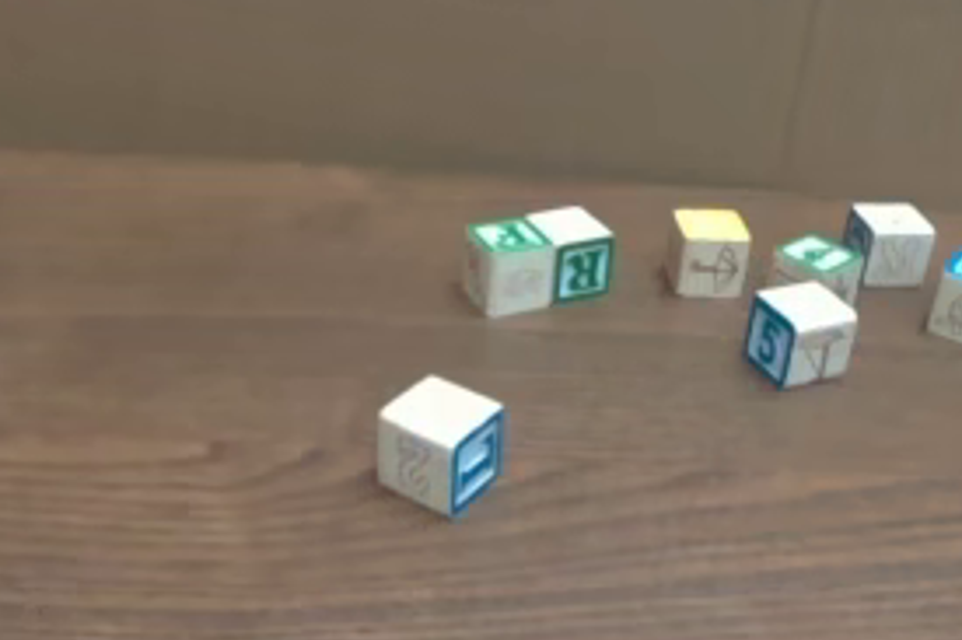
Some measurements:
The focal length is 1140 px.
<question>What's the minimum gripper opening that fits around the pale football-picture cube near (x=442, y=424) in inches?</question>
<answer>1.8 inches wide.</answer>
